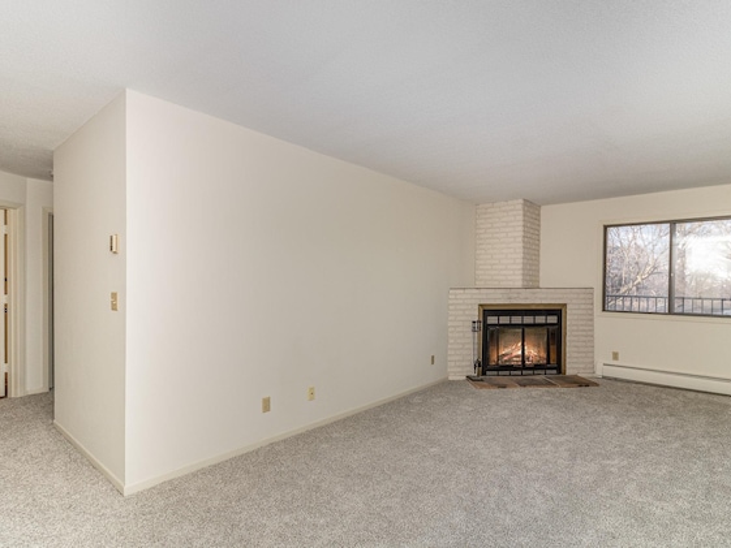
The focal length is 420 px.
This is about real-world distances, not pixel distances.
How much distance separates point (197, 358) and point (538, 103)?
2737 mm

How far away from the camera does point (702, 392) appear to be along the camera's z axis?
480 cm

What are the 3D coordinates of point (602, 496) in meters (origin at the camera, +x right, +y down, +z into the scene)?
(1.41, 1.32, 2.48)

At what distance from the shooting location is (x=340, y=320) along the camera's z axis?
3.92 m

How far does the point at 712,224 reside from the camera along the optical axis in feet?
16.2

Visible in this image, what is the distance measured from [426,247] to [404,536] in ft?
11.2

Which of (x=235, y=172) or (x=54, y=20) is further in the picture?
(x=235, y=172)

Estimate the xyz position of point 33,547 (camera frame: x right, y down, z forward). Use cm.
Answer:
(-157, 129, 204)

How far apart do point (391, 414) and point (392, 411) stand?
0.26ft

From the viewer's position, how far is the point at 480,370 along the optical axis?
5.50 m

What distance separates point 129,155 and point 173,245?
1.90 feet

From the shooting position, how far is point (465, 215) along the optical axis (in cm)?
578

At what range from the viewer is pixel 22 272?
4560mm

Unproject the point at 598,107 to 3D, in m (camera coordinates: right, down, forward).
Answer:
(1.46, -1.05, 2.62)

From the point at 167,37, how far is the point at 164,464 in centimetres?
243

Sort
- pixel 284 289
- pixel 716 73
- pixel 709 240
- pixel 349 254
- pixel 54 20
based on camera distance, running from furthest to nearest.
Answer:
pixel 709 240
pixel 349 254
pixel 284 289
pixel 716 73
pixel 54 20

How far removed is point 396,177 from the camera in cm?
453

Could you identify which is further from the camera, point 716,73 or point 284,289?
point 284,289

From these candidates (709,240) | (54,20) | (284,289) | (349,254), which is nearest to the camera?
(54,20)

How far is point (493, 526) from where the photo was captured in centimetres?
218

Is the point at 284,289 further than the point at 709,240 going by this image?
No

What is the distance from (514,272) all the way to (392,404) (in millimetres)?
2563

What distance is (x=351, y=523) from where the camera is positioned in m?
2.22
